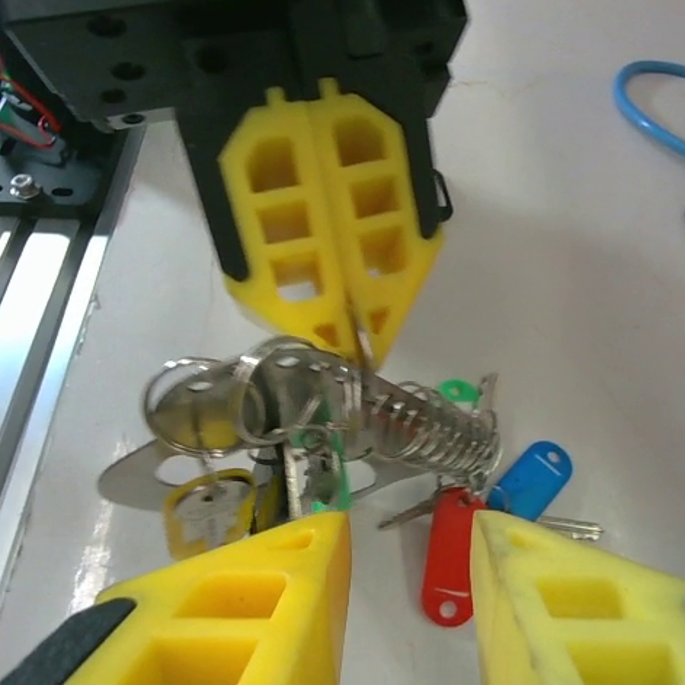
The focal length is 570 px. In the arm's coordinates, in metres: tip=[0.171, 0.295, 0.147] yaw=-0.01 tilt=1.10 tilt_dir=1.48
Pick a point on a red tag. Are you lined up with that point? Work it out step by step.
Red tag: pixel (447, 562)
Spot straight below the gripper: (355, 652)
Error right in the image ≈ 0.031 m
Error up in the image ≈ 0.028 m
Image right, in the arm's axes = (cos(yaw), sin(yaw)) = (cos(-0.01), sin(-0.01)) = (1.000, -0.010)
Image up, in the arm's axes = (-sin(yaw), cos(yaw)) = (0.010, 1.000)
Move = error right × image right + error up × image up = 0.031 × (1.000, -0.010) + 0.028 × (0.010, 1.000) = (0.031, 0.028) m
Goal = tip + move = (0.171, 0.295) + (0.031, 0.028) = (0.202, 0.323) m
Length of the move = √(0.031² + 0.028²) = 0.042 m
Lined up (within 0.02 m)? 0.042 ≥ 0.02, so no
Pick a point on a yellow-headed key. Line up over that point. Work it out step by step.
Yellow-headed key: pixel (205, 515)
Spot straight below the gripper: (355, 652)
Error right in the image ≈ -0.043 m
Error up in the image ≈ 0.018 m
Image right, in the arm's axes = (cos(yaw), sin(yaw)) = (cos(-0.01), sin(-0.01)) = (1.000, -0.010)
Image up, in the arm's axes = (-sin(yaw), cos(yaw)) = (0.010, 1.000)
Move = error right × image right + error up × image up = -0.043 × (1.000, -0.010) + 0.018 × (0.010, 1.000) = (-0.043, 0.018) m
Goal = tip + move = (0.171, 0.295) + (-0.043, 0.018) = (0.128, 0.313) m
Length of the move = √((-0.043)² + 0.018²) = 0.047 m
Lined up to begin with (within 0.02 m)? 0.047 ≥ 0.02, so no
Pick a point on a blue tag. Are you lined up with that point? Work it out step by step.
Blue tag: pixel (531, 483)
Spot straight below the gripper: (355, 652)
Error right in the image ≈ 0.067 m
Error up in the image ≈ 0.062 m
Image right, in the arm's axes = (cos(yaw), sin(yaw)) = (cos(-0.01), sin(-0.01)) = (1.000, -0.010)
Image up, in the arm's axes = (-sin(yaw), cos(yaw)) = (0.010, 1.000)
Move = error right × image right + error up × image up = 0.067 × (1.000, -0.010) + 0.062 × (0.010, 1.000) = (0.068, 0.061) m
Goal = tip + move = (0.171, 0.295) + (0.068, 0.061) = (0.239, 0.356) m
Length of the move = √(0.068² + 0.061²) = 0.091 m
Lined up (within 0.02 m)? 0.091 ≥ 0.02, so no
